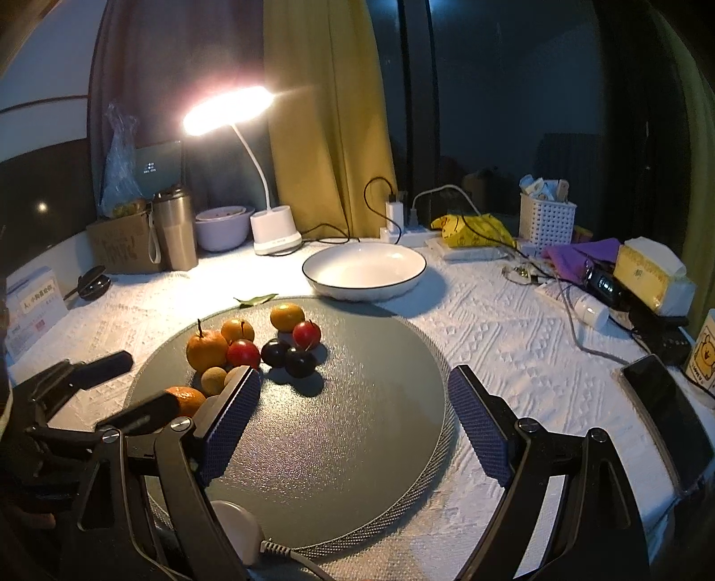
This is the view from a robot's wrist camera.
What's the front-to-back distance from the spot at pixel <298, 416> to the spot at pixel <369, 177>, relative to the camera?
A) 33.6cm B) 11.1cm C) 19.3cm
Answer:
A) 33.6cm
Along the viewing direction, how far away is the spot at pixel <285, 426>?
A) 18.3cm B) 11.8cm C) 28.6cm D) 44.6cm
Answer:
A) 18.3cm
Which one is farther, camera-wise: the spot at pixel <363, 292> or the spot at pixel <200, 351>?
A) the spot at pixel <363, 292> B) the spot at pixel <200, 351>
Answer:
A) the spot at pixel <363, 292>
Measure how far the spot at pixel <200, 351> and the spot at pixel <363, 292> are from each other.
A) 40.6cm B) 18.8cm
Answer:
B) 18.8cm
